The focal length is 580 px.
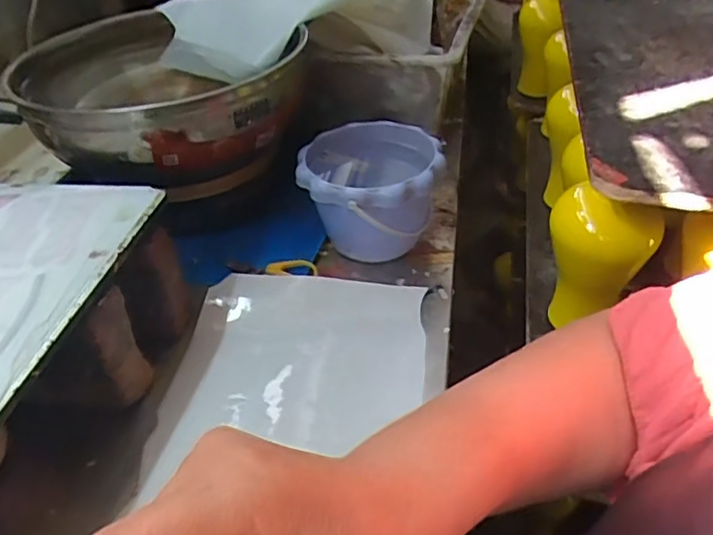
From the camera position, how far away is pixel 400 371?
0.55 meters

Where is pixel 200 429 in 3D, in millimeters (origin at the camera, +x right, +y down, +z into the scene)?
(-132, 138, 501)

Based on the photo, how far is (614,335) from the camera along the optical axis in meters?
0.33

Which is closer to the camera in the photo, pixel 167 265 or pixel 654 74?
pixel 167 265

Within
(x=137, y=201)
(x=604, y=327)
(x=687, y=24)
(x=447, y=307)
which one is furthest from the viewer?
(x=687, y=24)

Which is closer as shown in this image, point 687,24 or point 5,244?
point 5,244

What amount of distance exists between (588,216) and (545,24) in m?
0.72

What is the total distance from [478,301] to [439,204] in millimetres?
389

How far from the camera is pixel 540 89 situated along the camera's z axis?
1114 millimetres

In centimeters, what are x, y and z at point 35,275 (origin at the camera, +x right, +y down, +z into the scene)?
(-25.9, 0.6, 47.8)

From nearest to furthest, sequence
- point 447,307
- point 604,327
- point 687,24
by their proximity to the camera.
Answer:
point 604,327 < point 447,307 < point 687,24

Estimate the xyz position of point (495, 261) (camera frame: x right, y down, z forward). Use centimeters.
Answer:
(27.6, -1.3, 115.6)

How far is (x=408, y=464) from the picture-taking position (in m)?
0.23

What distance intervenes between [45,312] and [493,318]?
2.686 ft

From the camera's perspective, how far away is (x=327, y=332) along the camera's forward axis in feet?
1.86

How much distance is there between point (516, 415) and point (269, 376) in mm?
308

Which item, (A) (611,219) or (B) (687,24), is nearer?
(A) (611,219)

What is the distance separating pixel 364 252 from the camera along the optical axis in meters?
0.65

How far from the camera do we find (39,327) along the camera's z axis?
0.42m

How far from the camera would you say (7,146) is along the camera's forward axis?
0.89 metres

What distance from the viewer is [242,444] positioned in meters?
0.18

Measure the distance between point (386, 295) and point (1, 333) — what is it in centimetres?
33.9

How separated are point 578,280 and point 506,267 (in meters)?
0.62
